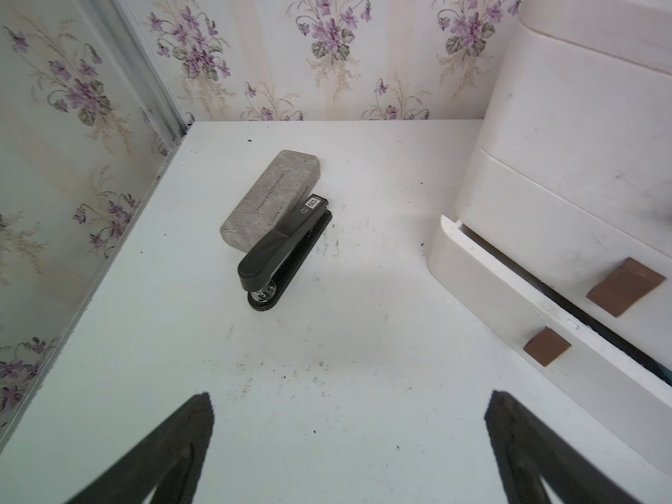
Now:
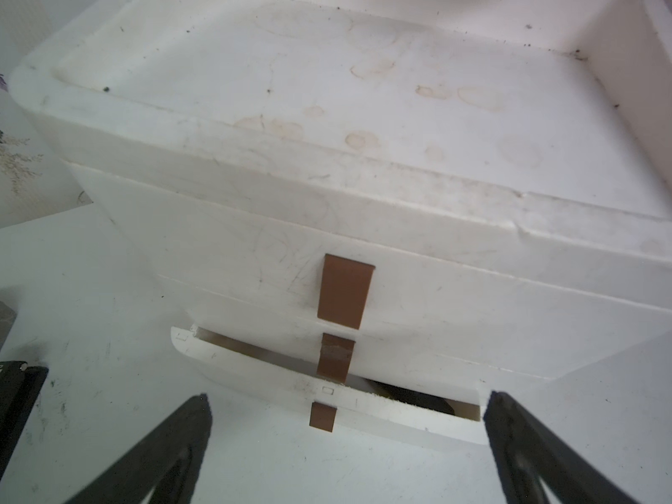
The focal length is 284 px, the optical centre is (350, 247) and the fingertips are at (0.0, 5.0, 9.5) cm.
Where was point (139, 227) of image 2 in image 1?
[535, 102]
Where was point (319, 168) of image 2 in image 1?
out of view
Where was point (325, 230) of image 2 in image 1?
out of view
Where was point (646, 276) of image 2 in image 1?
out of view
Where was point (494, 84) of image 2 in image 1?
out of view
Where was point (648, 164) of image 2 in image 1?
out of view
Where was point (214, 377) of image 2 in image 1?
[441, 272]
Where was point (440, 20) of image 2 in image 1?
out of view
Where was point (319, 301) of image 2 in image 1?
out of view
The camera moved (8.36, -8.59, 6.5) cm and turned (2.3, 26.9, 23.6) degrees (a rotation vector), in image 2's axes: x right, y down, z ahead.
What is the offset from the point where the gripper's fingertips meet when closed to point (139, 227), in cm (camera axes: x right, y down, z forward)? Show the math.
Match in image 1: (535, 102)
Lens distortion: small
Corrected for the turn = (535, 102) rotated by (-2.3, -26.9, -23.6) degrees = (324, 104)
Parallax in x = 324 - 139 = 185 px
Pixels from centre = 324 - 350 = -26 px
Depth = (focal length * move right - pixels from centre * move ahead) / parallax = (284 * 8.36 - (-26) * 6.5) / 185 = (2374.24 - (-169)) / 185 = 2543.24 / 185 = 13.7 cm
Right of the camera = (x - centre x) * depth / focal length = (139 - 350) * 13.7 / 284 = -10.2 cm
Down from the camera = (y - centre y) * depth / focal length = (227 - 247) * 13.7 / 284 = -1.0 cm
Offset = (right, down, depth) - fingertips = (-10.2, -1.0, 13.7) - (0.0, 5.0, 9.5) = (-10.2, -6.0, 4.2) cm
If I closed now, would that point be between the fingertips? no
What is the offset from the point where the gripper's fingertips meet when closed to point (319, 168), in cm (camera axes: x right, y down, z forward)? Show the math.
Match in image 1: out of view, so can't triangulate
Depth: about 9.3 cm
Right of the camera: about -1.0 cm
Down from the camera: about -2.4 cm
Offset = (right, down, depth) - fingertips = (-1.0, -2.4, 9.3) - (0.0, 5.0, 9.5) = (-1.0, -7.4, -0.2) cm
If I closed now, would that point be between the fingertips? no
